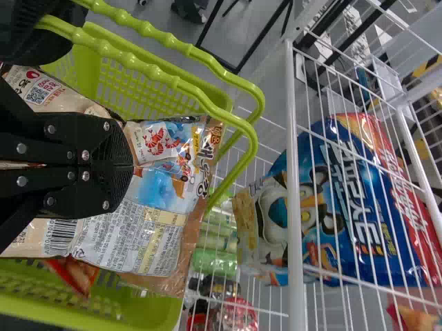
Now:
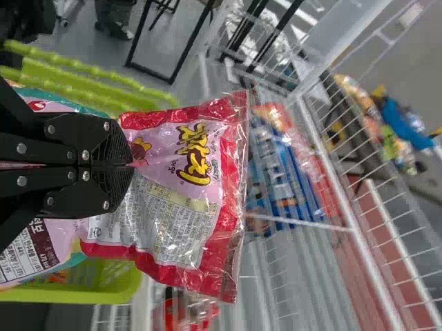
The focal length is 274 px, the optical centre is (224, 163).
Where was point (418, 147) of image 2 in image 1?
out of view
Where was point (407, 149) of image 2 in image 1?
out of view
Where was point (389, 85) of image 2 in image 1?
out of view
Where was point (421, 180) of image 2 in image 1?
out of view
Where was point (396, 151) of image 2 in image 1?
out of view
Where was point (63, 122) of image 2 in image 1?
on the gripper
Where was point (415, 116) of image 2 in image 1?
out of view
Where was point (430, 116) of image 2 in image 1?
out of view
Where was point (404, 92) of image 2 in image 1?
out of view
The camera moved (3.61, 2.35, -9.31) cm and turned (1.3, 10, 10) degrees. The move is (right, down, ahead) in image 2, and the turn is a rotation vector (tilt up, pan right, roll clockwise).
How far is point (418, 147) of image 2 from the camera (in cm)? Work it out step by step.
Match in image 1: out of view, so can't triangulate
Depth by eye ≈ 150.3 cm
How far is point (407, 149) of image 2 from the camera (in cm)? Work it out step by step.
Match in image 1: out of view, so can't triangulate
Depth by eye ≈ 119.1 cm
